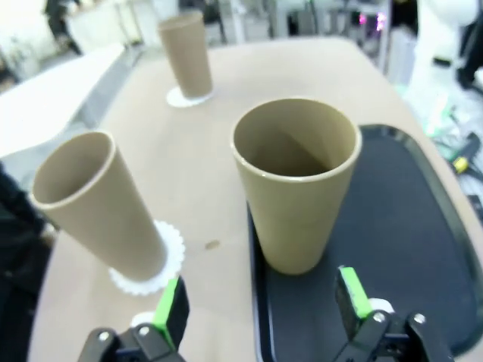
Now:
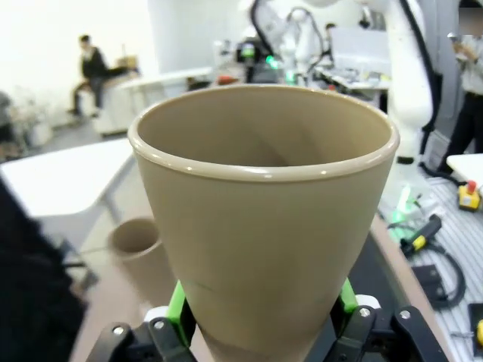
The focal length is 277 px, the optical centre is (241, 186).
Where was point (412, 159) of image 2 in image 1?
[448, 63]
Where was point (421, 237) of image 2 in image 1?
[463, 160]
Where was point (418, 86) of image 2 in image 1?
out of view
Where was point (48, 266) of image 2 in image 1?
[11, 214]
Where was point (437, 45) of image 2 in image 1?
out of view
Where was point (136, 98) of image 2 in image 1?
[123, 12]
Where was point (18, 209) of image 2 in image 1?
out of view
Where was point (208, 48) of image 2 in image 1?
out of view
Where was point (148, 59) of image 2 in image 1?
out of view
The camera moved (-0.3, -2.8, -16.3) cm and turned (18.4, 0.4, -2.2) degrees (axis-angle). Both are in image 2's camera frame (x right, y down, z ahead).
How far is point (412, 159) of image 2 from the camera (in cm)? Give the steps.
In image 1: (448, 63)
Lens distortion: too large to triangulate
Depth ≈ 70.0 cm
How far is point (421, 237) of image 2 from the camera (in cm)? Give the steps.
In image 1: (463, 160)
Lens distortion: too large to triangulate
Depth ≈ 62.4 cm
